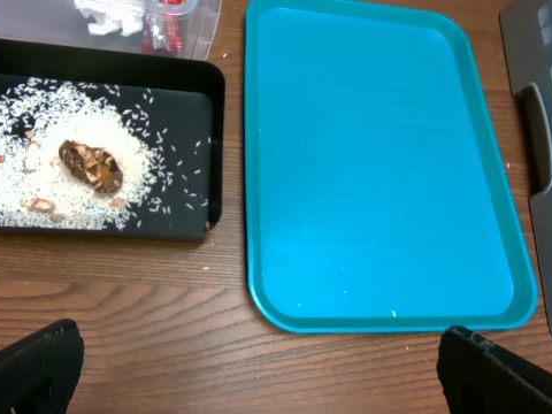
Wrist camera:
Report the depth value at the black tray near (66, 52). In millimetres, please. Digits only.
350
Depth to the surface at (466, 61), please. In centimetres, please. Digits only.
50.2
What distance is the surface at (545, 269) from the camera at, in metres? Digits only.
0.418
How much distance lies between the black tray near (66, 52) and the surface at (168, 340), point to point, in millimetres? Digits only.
289
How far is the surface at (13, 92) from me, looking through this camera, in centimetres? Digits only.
36.1
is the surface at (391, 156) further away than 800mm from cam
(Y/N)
N.
